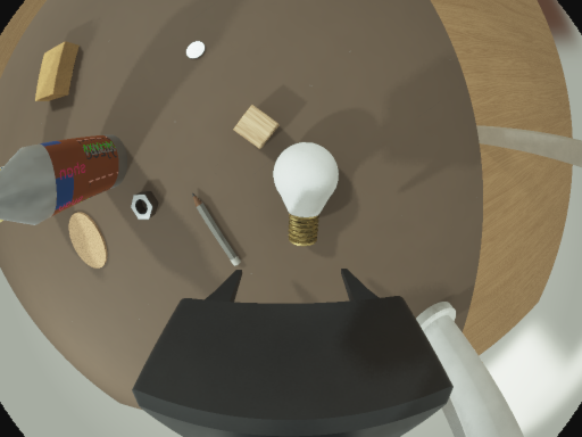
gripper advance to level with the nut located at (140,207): 1.8 inches
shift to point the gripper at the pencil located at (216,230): 2.9 inches to the left, 0.5 inches up
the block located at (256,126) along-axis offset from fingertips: 1.3 inches
